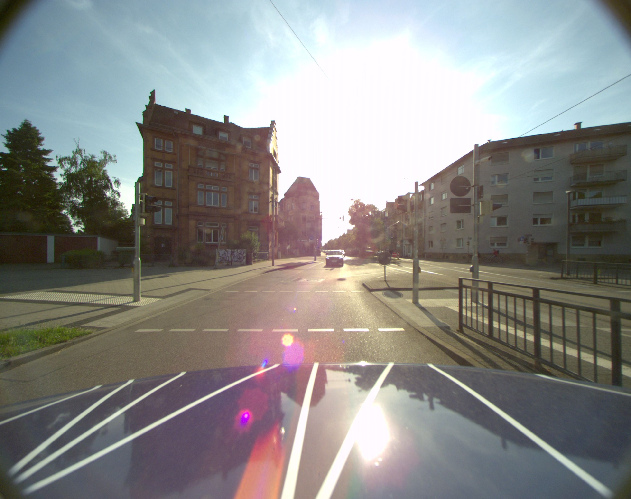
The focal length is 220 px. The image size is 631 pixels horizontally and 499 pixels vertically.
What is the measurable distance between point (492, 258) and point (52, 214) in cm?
6538

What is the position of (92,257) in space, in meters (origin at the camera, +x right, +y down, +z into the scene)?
(-14.90, 0.37, 14.75)

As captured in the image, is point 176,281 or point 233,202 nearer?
point 176,281

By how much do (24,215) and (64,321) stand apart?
47132mm

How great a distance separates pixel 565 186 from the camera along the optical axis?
2811 centimetres

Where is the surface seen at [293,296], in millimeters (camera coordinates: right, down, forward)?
(-864, 1662, 8374)

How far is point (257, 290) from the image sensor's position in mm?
9478

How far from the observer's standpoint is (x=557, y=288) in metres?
10.4

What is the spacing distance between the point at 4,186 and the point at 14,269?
33.9 metres

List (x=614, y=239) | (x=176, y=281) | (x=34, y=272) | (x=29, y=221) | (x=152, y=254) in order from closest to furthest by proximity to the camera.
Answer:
(x=176, y=281) → (x=34, y=272) → (x=152, y=254) → (x=614, y=239) → (x=29, y=221)

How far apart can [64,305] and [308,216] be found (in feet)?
179

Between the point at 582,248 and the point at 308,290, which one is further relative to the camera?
the point at 582,248

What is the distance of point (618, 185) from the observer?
2642 centimetres

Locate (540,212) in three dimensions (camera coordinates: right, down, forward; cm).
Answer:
(2929, -512, 2900)

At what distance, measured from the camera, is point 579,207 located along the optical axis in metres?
26.7

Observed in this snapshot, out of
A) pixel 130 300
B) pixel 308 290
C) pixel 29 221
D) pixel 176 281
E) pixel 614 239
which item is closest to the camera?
pixel 130 300

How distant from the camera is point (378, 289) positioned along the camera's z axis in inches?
362

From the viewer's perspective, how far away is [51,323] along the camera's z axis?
5.01 meters

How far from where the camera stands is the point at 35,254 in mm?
17299

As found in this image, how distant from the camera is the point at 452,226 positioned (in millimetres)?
36810

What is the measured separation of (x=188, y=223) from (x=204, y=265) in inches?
266

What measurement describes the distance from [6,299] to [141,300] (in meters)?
3.84

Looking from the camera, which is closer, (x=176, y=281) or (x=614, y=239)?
(x=176, y=281)
